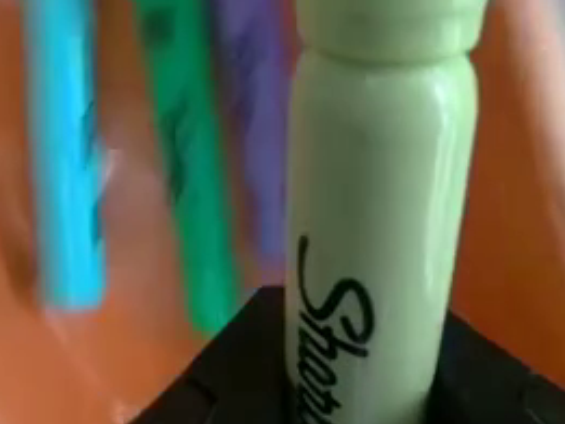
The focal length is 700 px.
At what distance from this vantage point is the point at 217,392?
71 millimetres

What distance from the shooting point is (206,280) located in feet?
0.672

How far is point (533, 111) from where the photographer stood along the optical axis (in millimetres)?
156

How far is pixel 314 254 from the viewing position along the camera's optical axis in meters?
0.065

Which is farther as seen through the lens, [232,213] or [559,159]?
[232,213]

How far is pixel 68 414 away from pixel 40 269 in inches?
2.06

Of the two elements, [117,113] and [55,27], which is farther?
[117,113]

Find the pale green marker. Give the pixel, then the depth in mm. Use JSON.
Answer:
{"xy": [375, 128], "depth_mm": 58}

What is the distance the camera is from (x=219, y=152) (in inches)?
7.57

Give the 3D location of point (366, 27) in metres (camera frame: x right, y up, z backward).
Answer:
(0.007, 0.015, -0.055)

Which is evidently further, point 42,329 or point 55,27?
point 42,329

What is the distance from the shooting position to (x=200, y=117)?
186 mm

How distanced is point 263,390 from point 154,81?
0.127 metres

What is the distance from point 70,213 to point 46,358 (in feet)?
0.195

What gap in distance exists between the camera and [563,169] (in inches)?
6.35

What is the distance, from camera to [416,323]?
6.7 centimetres

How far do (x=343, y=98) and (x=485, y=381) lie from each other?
0.035m

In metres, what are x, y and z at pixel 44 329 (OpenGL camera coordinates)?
(-0.074, -0.036, -0.216)
